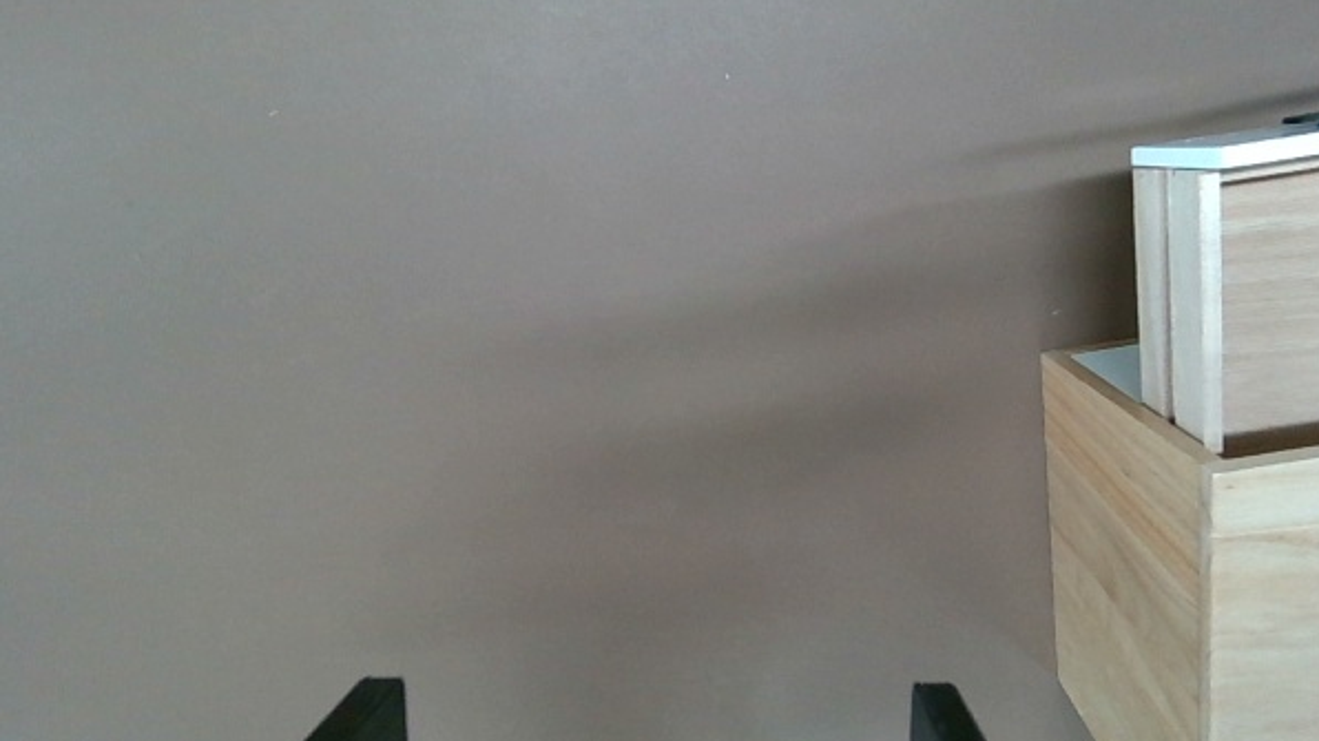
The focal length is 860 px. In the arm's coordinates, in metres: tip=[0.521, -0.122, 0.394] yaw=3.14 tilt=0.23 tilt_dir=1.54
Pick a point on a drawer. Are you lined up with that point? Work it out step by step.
Drawer: pixel (1309, 279)
Where the gripper would land: (700, 281)
Offset right in the image ≈ 0.296 m
Offset up in the image ≈ 0.021 m
Image right, in the arm's axes = (cos(yaw), sin(yaw)) = (cos(3.14), sin(3.14)) = (-1.000, 0.002)
Image up, in the arm's axes = (-sin(yaw), cos(yaw)) = (-0.002, -1.000)
Move = offset right · image right + offset up · image up = 0.296 · (-1.000, 0.002) + 0.021 · (-0.002, -1.000) = (-0.296, -0.020) m
Goal = tip + move = (0.521, -0.122) + (-0.296, -0.020) = (0.225, -0.142) m
Length of the move = √((-0.296)² + (-0.020)²) = 0.297 m
Lined up (within 0.02 m)? 0.297 ≥ 0.02, so no
